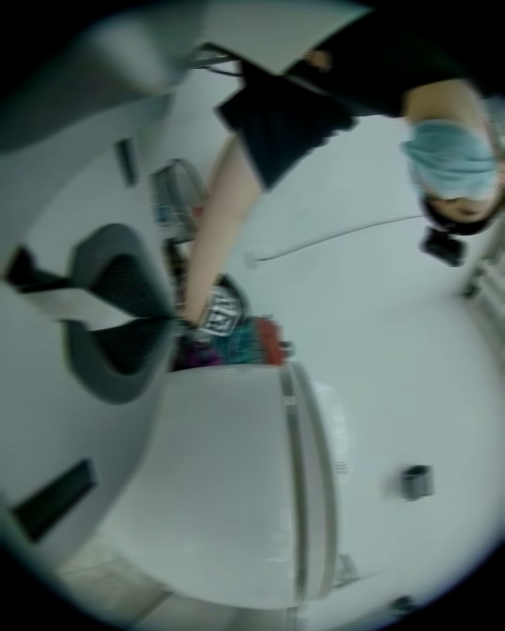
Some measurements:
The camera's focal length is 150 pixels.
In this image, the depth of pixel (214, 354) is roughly 43.4 centimetres.
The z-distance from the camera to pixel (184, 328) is 34.3 centimetres.
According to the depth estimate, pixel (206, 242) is 26.2 centimetres from the camera.
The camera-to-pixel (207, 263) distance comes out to 28.0 centimetres.
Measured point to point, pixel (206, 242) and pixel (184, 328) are 20.5 centimetres apart.
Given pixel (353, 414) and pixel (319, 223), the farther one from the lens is pixel (353, 414).
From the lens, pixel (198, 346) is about 37.7 centimetres away.
